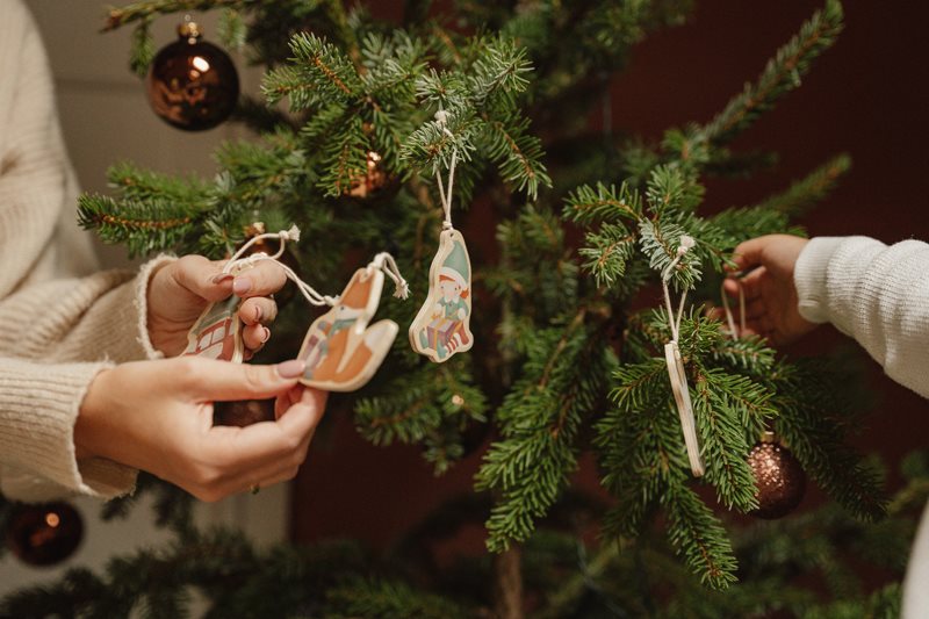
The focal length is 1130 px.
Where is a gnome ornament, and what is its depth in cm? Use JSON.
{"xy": [445, 281], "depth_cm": 76.8}
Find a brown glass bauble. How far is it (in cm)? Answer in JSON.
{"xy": [193, 83], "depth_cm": 89.9}
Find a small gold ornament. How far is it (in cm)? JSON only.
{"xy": [776, 479], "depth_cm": 79.5}
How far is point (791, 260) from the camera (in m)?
0.873
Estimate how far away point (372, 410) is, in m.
0.871
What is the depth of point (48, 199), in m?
0.949
